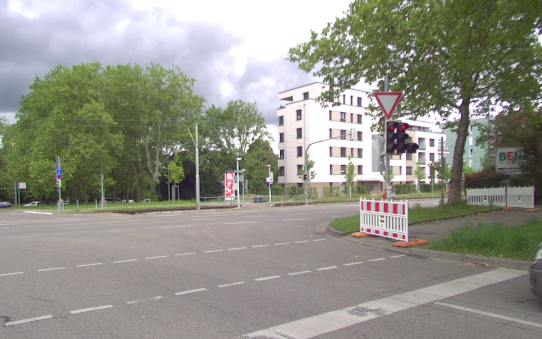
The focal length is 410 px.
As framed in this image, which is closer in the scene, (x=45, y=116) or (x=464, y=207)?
(x=464, y=207)

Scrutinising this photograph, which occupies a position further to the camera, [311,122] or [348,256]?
[311,122]

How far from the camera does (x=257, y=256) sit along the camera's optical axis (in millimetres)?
9029

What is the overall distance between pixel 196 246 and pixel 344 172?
2400 inches

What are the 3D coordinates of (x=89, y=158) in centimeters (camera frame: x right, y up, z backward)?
(-2069, 119, -4707)

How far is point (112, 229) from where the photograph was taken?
16274mm

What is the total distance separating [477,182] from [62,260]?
24465mm

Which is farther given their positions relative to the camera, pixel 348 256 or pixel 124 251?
pixel 124 251

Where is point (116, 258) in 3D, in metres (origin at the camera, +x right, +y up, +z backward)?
(-3.41, -1.91, -9.02)

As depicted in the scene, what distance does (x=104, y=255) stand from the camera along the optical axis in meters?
9.59

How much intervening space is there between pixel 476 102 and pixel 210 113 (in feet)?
149

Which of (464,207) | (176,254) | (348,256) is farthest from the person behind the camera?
(464,207)

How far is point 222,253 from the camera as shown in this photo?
9.49 metres

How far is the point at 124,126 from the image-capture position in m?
56.3

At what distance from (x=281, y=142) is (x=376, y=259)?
64.2m

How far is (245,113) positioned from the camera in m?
62.1

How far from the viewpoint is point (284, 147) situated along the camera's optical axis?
7183 cm

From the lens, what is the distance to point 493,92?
19.1 metres

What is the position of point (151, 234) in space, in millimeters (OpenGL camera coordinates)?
(-4045, -2138, -13875)

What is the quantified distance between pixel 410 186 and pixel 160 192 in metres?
46.8

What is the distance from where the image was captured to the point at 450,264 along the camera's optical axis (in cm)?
780

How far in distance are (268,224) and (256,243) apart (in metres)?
6.21

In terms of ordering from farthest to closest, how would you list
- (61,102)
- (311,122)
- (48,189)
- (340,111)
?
(340,111) → (311,122) → (48,189) → (61,102)
